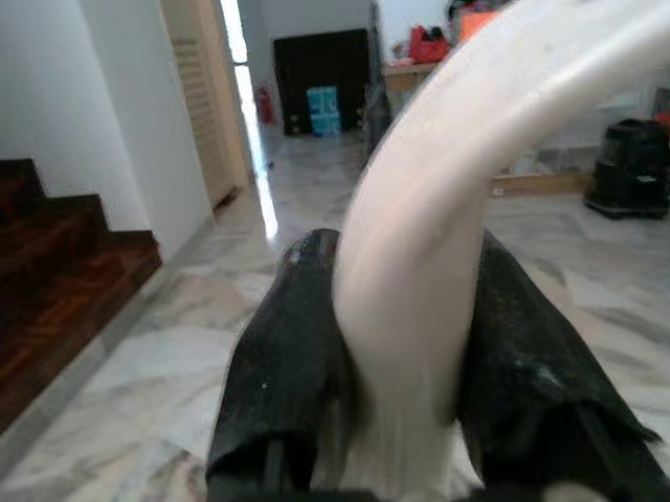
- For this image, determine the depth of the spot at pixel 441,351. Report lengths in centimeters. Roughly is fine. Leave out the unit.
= 6
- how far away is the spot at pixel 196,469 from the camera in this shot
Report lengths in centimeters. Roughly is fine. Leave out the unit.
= 98
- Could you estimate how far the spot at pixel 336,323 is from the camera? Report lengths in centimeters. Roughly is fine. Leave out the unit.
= 6
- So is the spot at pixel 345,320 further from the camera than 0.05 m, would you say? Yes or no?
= yes
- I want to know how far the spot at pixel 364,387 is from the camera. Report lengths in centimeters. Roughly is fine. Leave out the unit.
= 6
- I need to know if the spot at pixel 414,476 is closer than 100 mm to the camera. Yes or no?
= yes
